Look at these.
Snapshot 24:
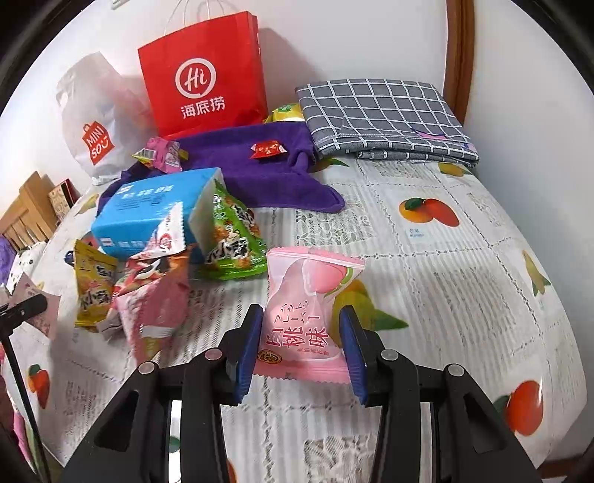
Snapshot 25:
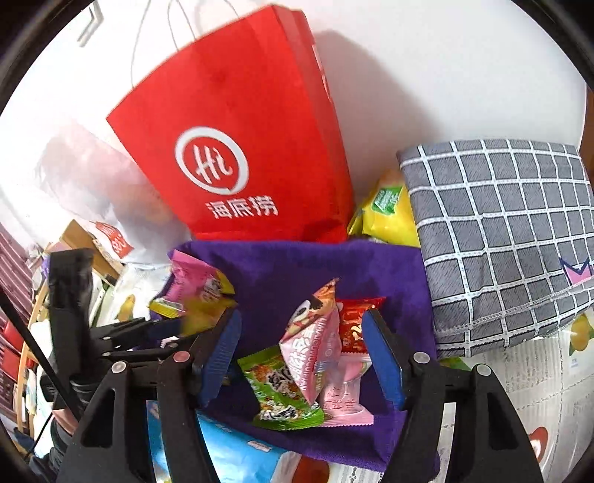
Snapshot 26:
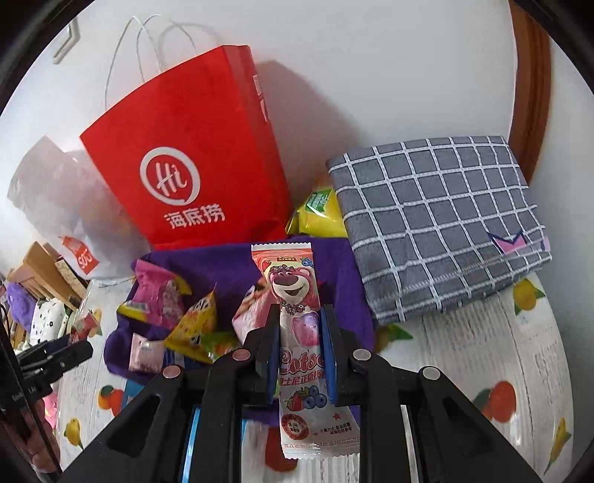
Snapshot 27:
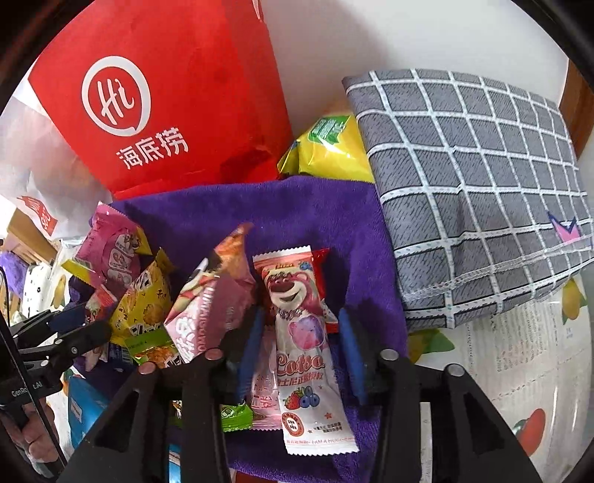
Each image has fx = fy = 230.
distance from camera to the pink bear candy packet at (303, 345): 4.2 inches.
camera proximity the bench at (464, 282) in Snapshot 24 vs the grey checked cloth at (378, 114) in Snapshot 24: The bench.
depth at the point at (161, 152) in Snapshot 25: 7.8 inches.
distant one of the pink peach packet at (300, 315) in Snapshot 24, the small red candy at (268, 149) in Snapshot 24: The small red candy.
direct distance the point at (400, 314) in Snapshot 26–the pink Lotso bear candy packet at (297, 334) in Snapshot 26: 5.8 inches.
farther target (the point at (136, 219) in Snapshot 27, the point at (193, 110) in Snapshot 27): The point at (136, 219) in Snapshot 27.
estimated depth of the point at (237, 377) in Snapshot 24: 2.6 inches.
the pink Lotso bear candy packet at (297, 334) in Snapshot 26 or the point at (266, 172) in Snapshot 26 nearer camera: The pink Lotso bear candy packet at (297, 334) in Snapshot 26.
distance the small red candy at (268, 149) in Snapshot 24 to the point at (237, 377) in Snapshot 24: 12.4 inches.
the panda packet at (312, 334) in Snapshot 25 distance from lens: 6.2 inches.
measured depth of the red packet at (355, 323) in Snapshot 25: 7.9 inches.
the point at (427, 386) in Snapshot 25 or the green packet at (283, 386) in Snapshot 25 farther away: The green packet at (283, 386) in Snapshot 25.
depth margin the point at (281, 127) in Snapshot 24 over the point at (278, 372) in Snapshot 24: 10.6 inches.
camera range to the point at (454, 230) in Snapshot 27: 5.2 inches.
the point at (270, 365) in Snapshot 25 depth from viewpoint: 6.7 inches.
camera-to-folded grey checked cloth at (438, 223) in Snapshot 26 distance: 9.9 inches.
